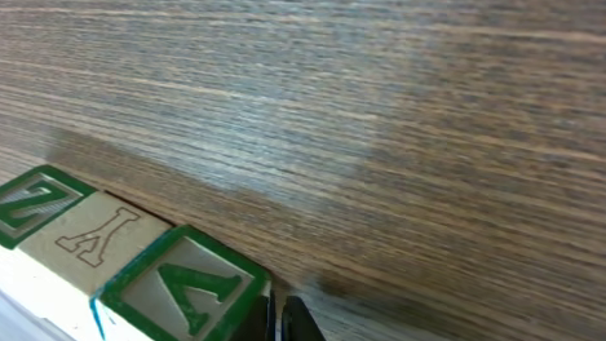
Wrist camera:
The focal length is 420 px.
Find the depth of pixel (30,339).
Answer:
30.4 cm.
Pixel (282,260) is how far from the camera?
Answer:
9.9 cm.
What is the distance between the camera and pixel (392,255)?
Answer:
8.1 cm.
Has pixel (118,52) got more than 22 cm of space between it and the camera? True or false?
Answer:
False.
